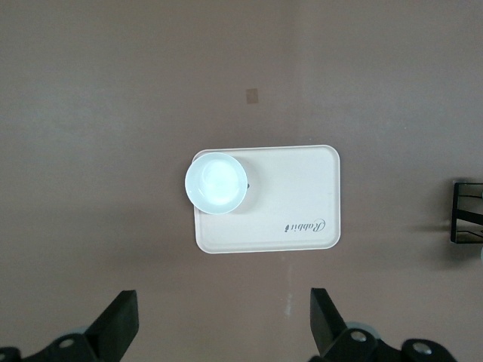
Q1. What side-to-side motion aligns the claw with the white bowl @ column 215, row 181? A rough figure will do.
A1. left 0.05 m

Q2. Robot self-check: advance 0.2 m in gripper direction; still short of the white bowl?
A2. yes

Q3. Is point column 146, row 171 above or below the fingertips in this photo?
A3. above

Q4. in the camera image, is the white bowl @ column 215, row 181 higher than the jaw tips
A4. yes

